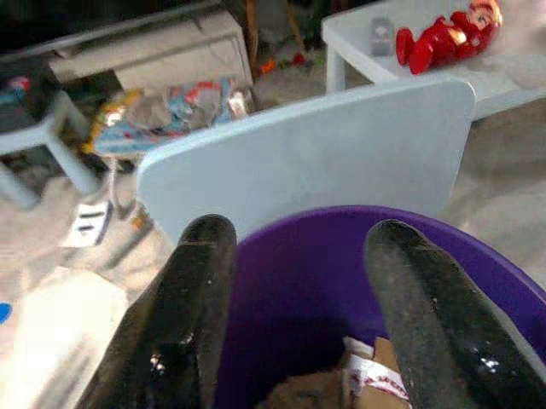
- Which is the closer of the two, point (120, 192) or point (488, 174)?
(A) point (120, 192)
(B) point (488, 174)
- B
- Is point (524, 289) nearer to the camera than point (156, 118), or the other way round?
(A) point (156, 118)
(B) point (524, 289)
- B
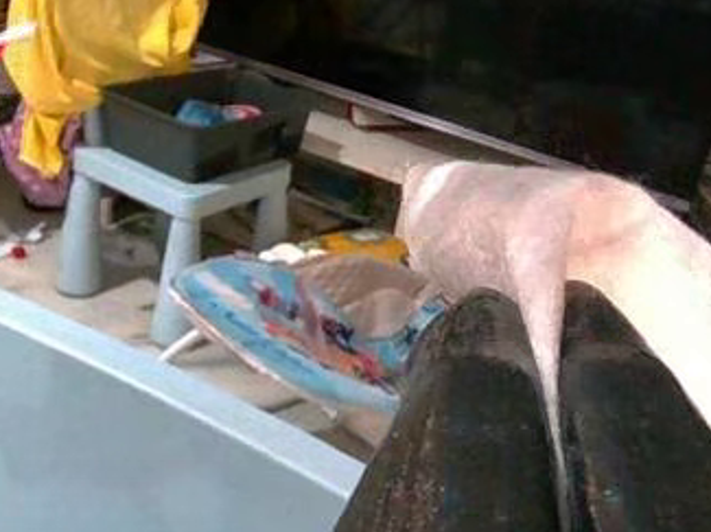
- Which is the closer of the two, point (270, 506) or point (526, 257)?
(A) point (270, 506)
(B) point (526, 257)
- B
- Is point (3, 344) nearer to the camera than point (482, 239), or the other way round?
(A) point (482, 239)
(B) point (3, 344)
- A
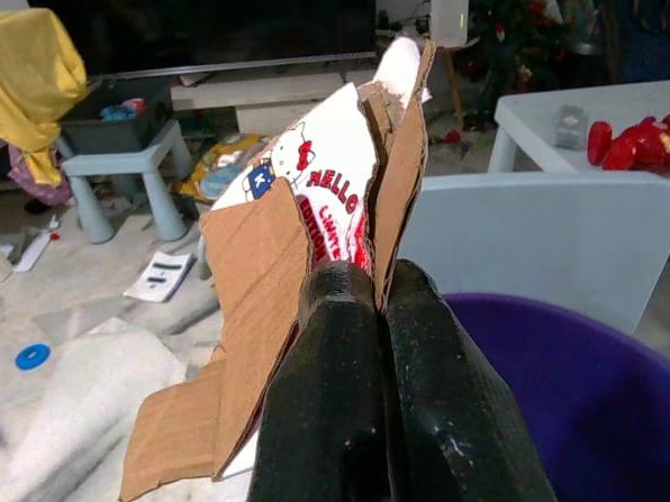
- Which is the closer of the two, point (85, 376) or point (213, 434)?
(A) point (85, 376)
(B) point (213, 434)
- B
- Is point (82, 67) nearer to the camera than point (254, 356), or the other way round?
(A) point (254, 356)
(B) point (82, 67)
- A
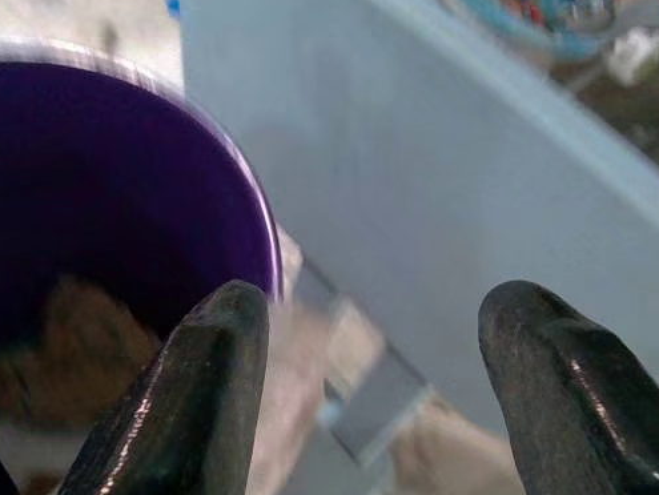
- Which is the closer of the two, point (349, 61) or point (614, 409)?
(A) point (614, 409)
(B) point (349, 61)
- A
- Is point (469, 178) nearer to the camera than point (81, 290), or the other way round?
(A) point (469, 178)
(B) point (81, 290)
- A
